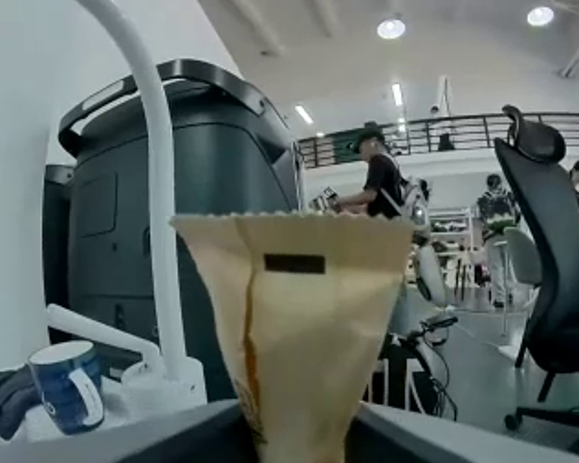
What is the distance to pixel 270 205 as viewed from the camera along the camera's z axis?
1.784 feet

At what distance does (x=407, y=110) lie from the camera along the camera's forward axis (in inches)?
205.15

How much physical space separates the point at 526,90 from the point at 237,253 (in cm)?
653.4

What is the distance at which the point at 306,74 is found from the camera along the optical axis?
17.860ft

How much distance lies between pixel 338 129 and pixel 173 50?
4.480m

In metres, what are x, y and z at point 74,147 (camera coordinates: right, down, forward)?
(-0.532, -0.222, 0.597)

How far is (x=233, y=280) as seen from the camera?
7.2 centimetres

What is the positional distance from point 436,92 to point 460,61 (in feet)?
2.472

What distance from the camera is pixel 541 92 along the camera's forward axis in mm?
3869

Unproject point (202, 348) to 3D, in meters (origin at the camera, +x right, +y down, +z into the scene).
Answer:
(-0.149, 0.193, 0.429)

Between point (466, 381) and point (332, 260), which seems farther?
point (466, 381)

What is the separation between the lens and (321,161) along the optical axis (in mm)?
5754

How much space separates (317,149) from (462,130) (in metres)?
2.902

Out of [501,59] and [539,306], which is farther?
[501,59]

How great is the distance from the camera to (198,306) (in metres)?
0.437

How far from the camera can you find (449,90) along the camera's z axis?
183.70 inches

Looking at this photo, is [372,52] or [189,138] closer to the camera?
[189,138]

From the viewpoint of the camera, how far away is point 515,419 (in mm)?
669

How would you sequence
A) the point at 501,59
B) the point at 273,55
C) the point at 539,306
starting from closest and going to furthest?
the point at 539,306 < the point at 501,59 < the point at 273,55

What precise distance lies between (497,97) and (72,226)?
6.332 meters

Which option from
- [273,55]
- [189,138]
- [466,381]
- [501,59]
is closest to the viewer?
[189,138]

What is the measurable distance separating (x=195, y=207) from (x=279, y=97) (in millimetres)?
6142

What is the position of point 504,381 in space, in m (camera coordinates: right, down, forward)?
(1.106, 0.744, 1.051)
